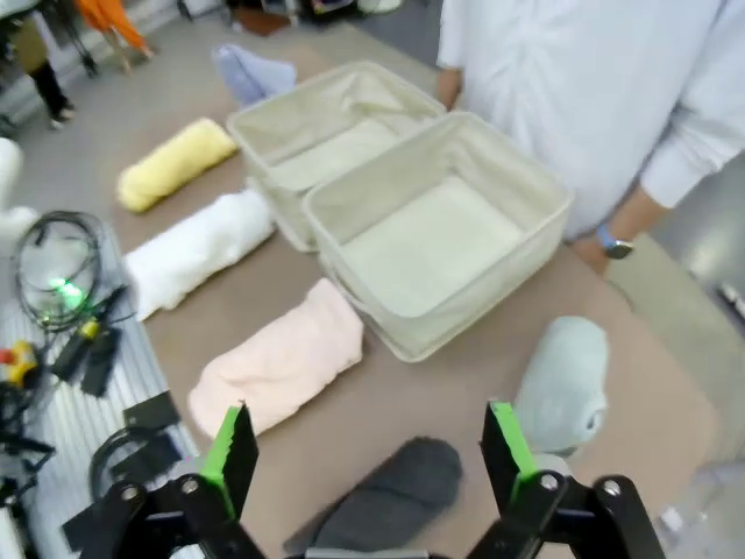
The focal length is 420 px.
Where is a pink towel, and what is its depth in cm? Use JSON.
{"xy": [285, 363], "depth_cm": 47.3}
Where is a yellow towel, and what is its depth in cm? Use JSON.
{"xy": [203, 144], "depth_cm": 70.3}
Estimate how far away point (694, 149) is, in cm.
41.1
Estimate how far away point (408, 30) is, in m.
2.560
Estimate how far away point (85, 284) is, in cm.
79.1
